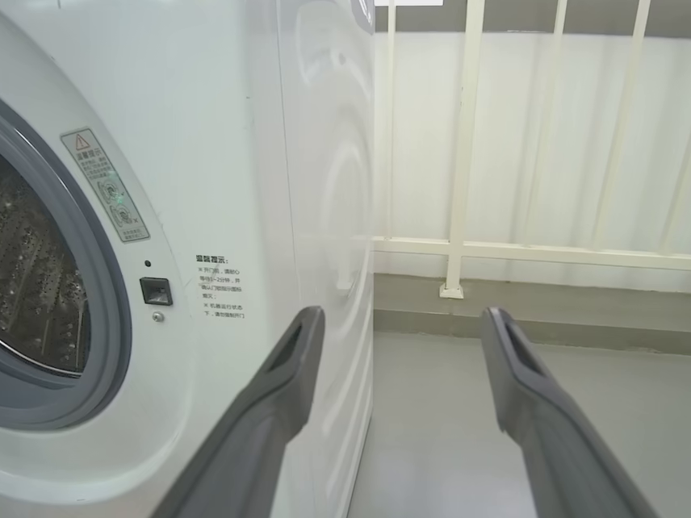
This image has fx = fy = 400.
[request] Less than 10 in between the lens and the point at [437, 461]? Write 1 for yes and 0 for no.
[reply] 0
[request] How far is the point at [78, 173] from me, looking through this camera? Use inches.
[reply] 11.3
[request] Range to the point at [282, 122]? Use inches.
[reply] 10.5
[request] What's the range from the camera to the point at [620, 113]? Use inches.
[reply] 36.6
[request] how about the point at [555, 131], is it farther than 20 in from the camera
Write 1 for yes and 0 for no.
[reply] 1
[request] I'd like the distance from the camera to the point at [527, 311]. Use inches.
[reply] 42.5
